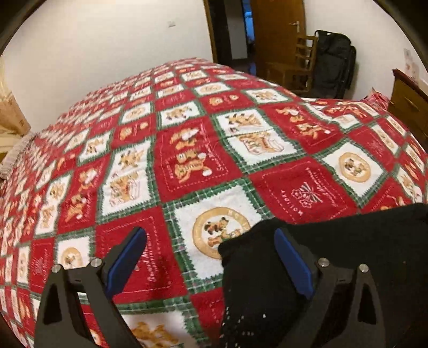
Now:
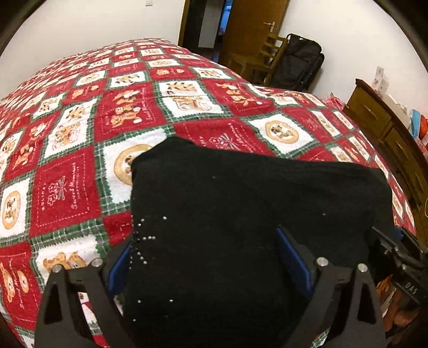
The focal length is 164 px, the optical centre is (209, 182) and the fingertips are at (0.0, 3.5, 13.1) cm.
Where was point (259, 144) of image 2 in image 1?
[337, 190]
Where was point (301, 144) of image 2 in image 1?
[373, 180]
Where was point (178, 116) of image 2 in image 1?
[251, 163]
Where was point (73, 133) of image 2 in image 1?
[132, 187]
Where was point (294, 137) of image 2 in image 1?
[366, 172]
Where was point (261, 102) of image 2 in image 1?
[328, 130]
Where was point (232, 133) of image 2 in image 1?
[312, 179]
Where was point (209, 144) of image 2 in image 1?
[293, 201]
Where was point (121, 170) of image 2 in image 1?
[203, 242]
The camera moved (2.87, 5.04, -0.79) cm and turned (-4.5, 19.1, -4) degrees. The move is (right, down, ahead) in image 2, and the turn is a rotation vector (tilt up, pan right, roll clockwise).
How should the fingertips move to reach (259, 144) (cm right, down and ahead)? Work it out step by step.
Match in image 1: (337, 190)
Lens distortion: too large to triangulate
Depth by eye ≈ 19.1 cm
Right of the camera ≈ 6.1 cm
Down from the camera ≈ -4.6 cm
From the fingertips = (right, down, depth) − fingertips = (6.1, -4.6, 19.1) − (0.0, 3.5, 13.1) = (6.1, -8.1, 6.0) cm
Between the fingers? no
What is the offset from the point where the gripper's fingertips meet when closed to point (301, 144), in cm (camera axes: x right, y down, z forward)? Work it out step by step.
Match in image 1: (373, 180)
Lens distortion: too large to triangulate
Depth by eye ≈ 19.7 cm
Right of the camera ≈ 12.7 cm
Down from the camera ≈ -5.3 cm
From the fingertips = (right, down, depth) − fingertips = (12.7, -5.3, 19.7) − (0.0, 3.5, 13.1) = (12.7, -8.8, 6.6) cm
Between the fingers? no
